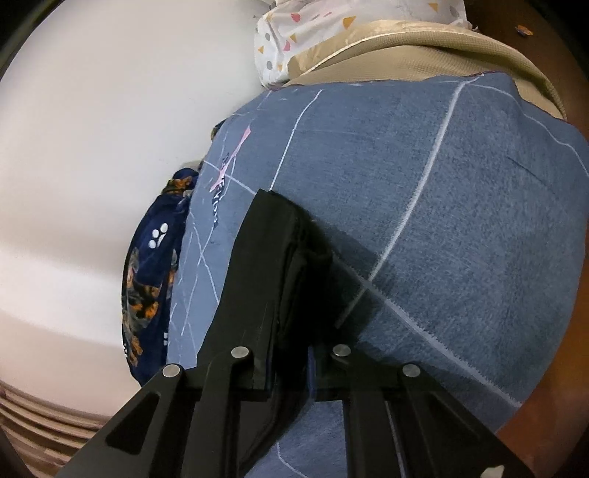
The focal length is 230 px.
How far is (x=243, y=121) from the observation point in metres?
0.311

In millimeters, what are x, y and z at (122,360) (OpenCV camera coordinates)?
(-767, 498, 707)

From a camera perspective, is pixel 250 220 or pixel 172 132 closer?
pixel 250 220

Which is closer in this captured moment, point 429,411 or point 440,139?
point 429,411

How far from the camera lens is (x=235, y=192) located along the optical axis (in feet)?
0.854

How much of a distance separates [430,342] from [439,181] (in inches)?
2.53

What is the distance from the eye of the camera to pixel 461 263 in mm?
65

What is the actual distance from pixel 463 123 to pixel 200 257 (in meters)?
0.362

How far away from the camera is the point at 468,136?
0.065 metres

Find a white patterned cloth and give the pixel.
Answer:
(294,37)

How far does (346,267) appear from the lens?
0.360 ft

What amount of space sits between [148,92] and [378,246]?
28.00 inches

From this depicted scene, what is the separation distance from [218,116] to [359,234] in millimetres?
648

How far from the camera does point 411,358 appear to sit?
0.072 meters

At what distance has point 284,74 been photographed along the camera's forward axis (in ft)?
1.406

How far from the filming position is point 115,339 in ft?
2.171

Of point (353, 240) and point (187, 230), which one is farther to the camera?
point (187, 230)

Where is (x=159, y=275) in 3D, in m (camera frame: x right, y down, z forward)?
(-0.346, 0.067, 0.511)
